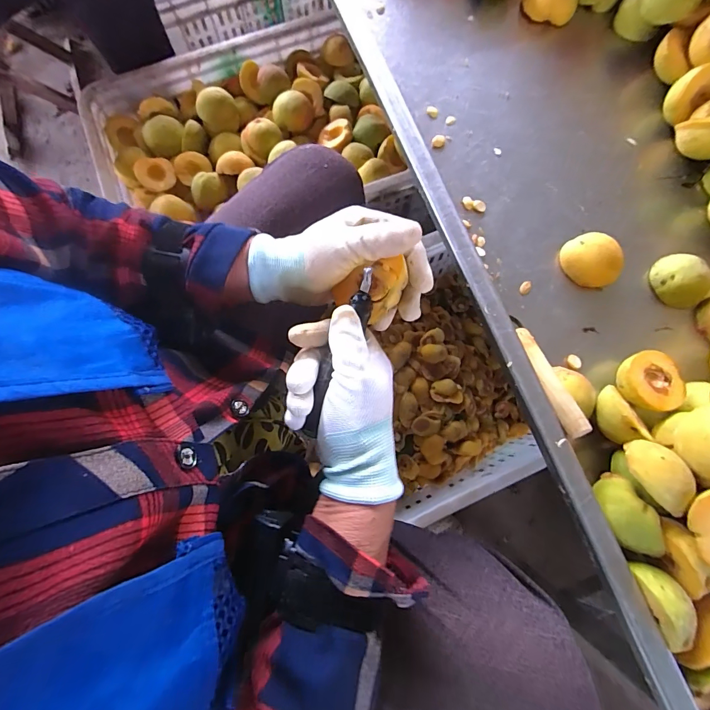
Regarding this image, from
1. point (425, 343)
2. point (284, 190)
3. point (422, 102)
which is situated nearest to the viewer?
point (284, 190)

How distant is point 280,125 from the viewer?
61.3 cm

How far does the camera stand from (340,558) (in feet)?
0.751

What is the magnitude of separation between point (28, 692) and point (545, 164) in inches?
22.64

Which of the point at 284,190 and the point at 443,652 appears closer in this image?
the point at 443,652

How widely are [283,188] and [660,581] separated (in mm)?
499

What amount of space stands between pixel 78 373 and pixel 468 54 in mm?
561

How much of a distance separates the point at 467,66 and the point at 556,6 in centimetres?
13.9

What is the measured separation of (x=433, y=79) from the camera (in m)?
0.466

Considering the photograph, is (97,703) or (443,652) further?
(443,652)

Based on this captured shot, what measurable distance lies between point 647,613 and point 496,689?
0.156 metres

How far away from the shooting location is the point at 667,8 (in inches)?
17.11

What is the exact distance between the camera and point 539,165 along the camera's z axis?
17.37 inches

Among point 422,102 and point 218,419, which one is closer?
point 218,419

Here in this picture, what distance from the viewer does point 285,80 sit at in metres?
0.624

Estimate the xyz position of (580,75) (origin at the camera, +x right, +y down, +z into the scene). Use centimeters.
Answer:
(29.2, -36.3, 48.0)

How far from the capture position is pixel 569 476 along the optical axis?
318 millimetres

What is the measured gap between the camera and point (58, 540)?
0.155 m

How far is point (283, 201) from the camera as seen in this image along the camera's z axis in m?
0.406

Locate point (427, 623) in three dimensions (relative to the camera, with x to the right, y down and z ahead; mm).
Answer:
(52, 192, 265)

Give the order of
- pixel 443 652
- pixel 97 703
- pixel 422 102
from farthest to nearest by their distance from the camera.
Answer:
pixel 422 102 → pixel 443 652 → pixel 97 703

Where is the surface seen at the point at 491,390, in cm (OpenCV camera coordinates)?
(22.9, 5.9, 62.1)

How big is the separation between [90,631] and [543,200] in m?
0.517
